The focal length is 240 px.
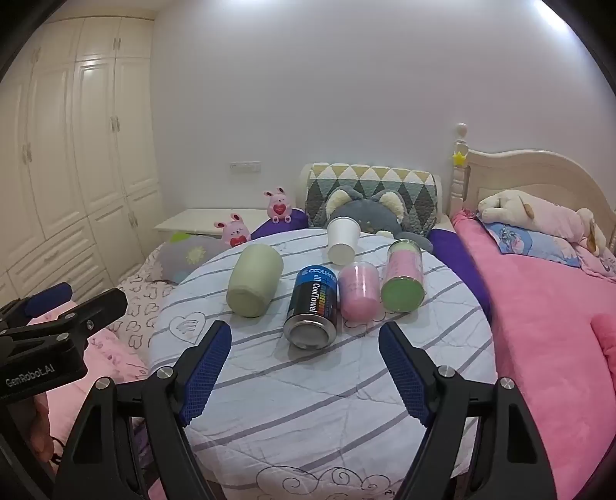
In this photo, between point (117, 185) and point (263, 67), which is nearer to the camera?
point (263, 67)

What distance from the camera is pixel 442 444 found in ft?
0.136

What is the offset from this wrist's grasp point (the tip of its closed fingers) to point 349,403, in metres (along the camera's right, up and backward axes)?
(0.047, -0.113, -0.089)

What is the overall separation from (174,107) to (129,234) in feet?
3.612

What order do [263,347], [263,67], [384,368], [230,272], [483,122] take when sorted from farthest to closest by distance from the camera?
1. [263,67]
2. [483,122]
3. [230,272]
4. [263,347]
5. [384,368]

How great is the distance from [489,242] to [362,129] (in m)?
0.861

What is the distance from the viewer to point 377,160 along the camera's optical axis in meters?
1.172

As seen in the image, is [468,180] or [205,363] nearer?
[205,363]

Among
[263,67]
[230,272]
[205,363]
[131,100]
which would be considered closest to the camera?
[205,363]

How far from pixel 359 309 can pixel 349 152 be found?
113.5 cm

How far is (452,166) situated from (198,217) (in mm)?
1659

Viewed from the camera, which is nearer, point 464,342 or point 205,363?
point 205,363

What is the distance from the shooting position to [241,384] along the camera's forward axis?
24.5cm

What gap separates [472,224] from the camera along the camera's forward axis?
3.246 ft

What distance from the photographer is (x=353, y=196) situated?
1.050 metres

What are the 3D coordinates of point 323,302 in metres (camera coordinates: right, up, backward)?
(0.024, -0.048, -0.287)

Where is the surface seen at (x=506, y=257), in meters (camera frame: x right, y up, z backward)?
(0.821, 0.025, -0.706)

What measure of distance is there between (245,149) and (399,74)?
3.430 feet

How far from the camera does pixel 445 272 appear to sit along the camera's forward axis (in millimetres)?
421

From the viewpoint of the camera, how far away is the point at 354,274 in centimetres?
33.6

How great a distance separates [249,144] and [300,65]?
0.605m

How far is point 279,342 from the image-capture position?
0.304 metres

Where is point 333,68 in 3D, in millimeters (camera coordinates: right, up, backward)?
(157, 1056, -956)

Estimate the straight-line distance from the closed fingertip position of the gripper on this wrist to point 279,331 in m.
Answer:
0.205

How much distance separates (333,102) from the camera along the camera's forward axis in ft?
3.512

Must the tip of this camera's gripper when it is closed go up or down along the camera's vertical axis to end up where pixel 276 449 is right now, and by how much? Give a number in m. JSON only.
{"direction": "down", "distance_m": 0.142}

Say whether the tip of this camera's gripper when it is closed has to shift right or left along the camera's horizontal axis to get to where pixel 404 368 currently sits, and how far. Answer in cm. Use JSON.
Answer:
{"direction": "right", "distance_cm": 4.0}
